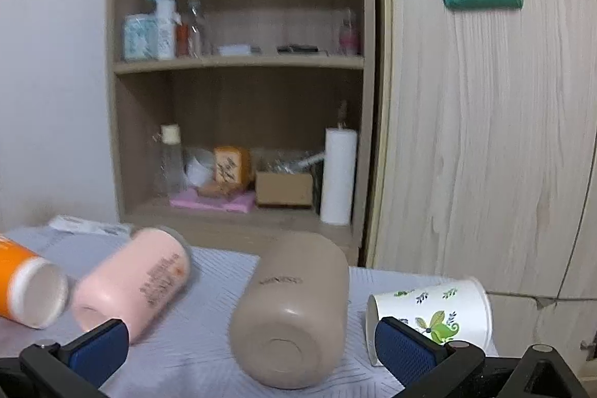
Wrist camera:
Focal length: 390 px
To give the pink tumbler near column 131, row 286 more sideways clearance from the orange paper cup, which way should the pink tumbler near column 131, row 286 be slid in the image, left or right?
right
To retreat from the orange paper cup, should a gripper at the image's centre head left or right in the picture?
right
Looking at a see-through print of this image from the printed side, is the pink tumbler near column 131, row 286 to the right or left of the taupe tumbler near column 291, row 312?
left
